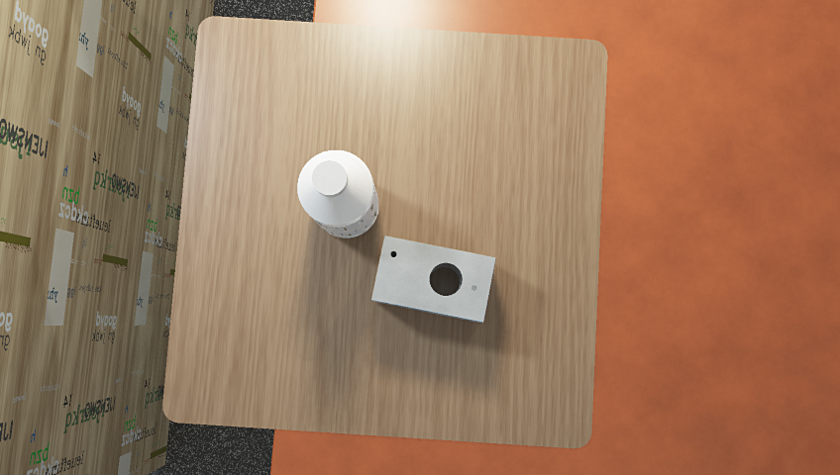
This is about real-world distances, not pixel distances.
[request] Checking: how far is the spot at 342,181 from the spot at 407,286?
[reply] 0.145 meters
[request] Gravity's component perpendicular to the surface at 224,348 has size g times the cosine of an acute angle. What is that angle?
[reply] 0 deg
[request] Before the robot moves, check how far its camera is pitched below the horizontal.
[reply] 84 deg
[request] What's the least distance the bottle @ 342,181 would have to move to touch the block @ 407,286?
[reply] 0.023 meters
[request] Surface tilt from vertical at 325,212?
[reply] 33 deg
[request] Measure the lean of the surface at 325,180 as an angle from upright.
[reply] 90 deg
